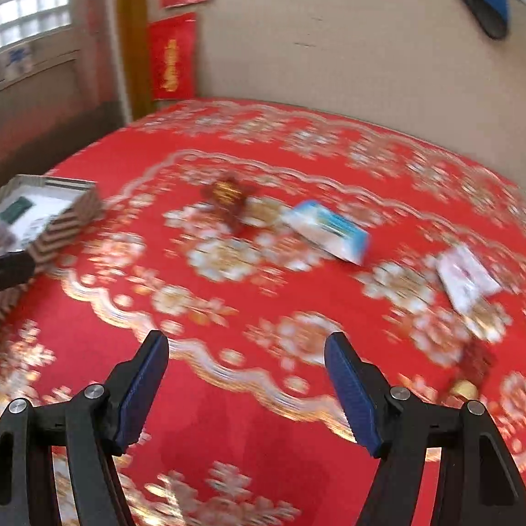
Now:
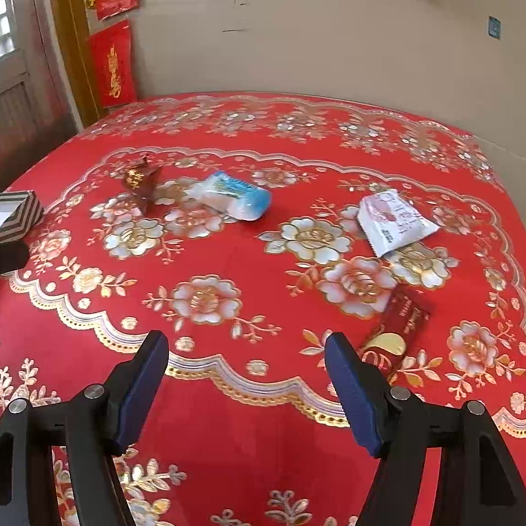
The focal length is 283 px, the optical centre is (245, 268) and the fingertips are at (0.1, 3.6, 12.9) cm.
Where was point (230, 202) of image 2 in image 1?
[331, 238]
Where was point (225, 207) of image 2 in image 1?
[322, 241]
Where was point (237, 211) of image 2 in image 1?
[341, 250]
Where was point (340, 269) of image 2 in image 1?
[427, 319]
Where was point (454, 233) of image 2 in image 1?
[508, 291]
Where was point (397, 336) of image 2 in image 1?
[471, 385]
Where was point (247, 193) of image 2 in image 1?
[350, 233]
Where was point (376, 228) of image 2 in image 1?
[457, 284]
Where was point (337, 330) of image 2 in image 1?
[423, 375]
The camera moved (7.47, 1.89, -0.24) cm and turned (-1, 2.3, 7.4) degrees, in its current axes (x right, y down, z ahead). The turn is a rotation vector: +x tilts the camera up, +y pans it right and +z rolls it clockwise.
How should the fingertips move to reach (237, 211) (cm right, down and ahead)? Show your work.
Match in image 1: (341, 250)
Lens distortion: small
Corrected for the turn = (341, 250) rotated by (1, -2.3, -7.4) degrees = (325, 234)
Parallax in x = 325 - 237 = 88 px
Pixels from centre = 325 - 245 = 80 px
Depth = (focal length * move right - pixels from centre * move ahead) / parallax = (283 * 7.47 - 80 * (-0.24)) / 88 = (2114.01 - (-19.2)) / 88 = 2133.21 / 88 = 24.2 cm
Right of the camera = (x - centre x) * depth / focal length = (237 - 245) * 24.2 / 283 = -0.7 cm
Down from the camera = (y - centre y) * depth / focal length = (211 - 268) * 24.2 / 283 = -4.9 cm
Offset = (right, down, depth) - fingertips = (-0.7, -4.9, 24.2) - (0.1, 3.6, 12.9) = (-0.8, -8.5, 11.3) cm
Between the fingers? no
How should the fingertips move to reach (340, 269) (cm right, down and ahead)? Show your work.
Match in image 1: (427, 319)
Lens distortion: too large to triangulate
Depth ~ 20.6 cm
Right of the camera ~ 7.2 cm
Down from the camera ~ 0.1 cm
Offset = (right, down, depth) - fingertips = (7.2, 0.1, 20.6) - (0.1, 3.6, 12.9) = (7.1, -3.5, 7.7) cm
Between the fingers? no
